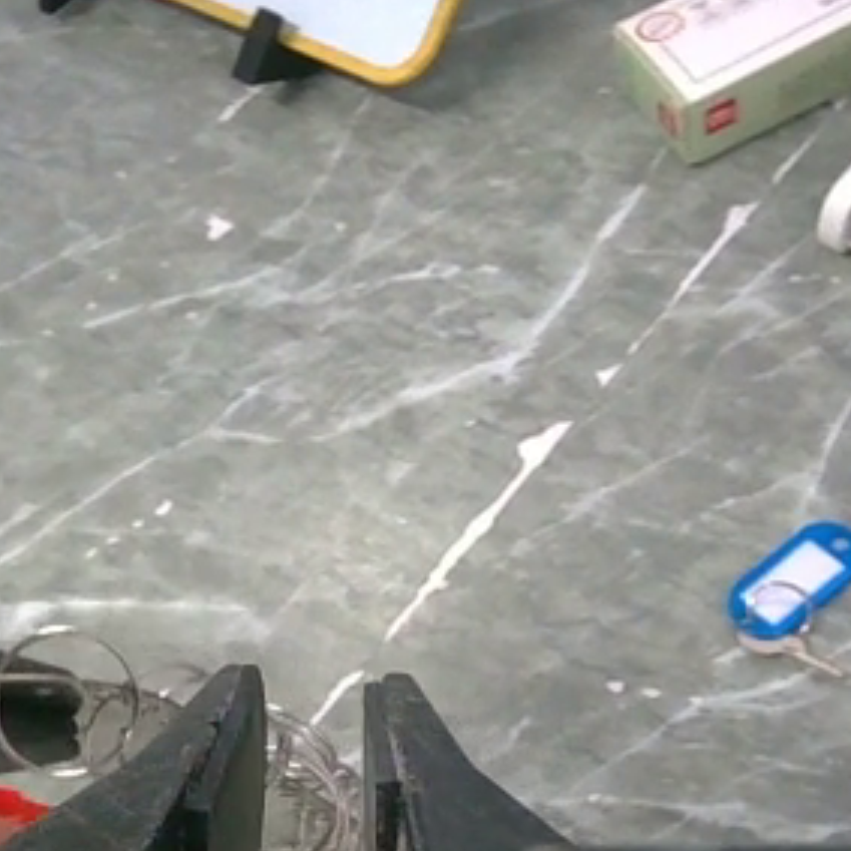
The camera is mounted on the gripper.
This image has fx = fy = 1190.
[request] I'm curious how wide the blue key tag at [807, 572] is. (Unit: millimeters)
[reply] 23 mm
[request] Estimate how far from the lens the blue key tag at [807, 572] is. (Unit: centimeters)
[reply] 36.0 cm
